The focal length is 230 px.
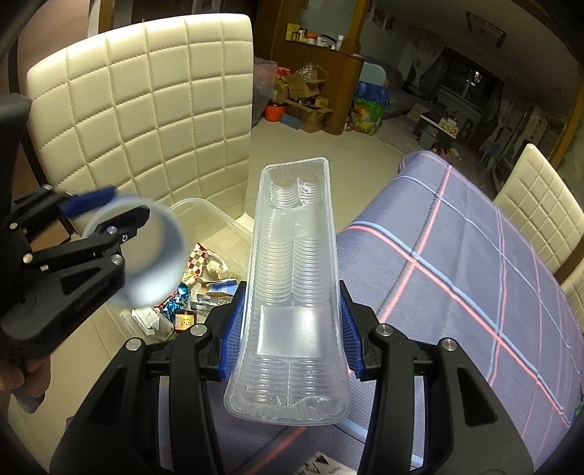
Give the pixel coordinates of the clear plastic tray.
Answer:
[292, 285]

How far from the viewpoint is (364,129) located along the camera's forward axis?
2.234m

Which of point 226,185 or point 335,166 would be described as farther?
point 335,166

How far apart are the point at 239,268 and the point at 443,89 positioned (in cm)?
611.5

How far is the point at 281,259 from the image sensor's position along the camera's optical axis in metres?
0.140

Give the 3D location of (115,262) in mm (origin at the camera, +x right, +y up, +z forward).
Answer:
(-92, -14, 90)

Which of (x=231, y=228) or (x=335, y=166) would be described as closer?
(x=231, y=228)

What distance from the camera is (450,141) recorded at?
7.649 feet

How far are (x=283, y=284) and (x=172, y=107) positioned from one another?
325 mm

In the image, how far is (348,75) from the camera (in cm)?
161.8

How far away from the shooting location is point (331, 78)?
1702mm

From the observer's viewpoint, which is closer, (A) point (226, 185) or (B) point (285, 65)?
(A) point (226, 185)

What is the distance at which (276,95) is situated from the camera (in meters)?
1.873

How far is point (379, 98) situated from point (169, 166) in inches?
95.28

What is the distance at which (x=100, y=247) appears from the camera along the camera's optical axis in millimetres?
91

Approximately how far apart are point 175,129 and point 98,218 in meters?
0.269

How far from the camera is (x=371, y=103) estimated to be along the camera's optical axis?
2.002 metres

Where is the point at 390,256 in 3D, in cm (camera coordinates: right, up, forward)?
(9.7, -2.2, 20.4)
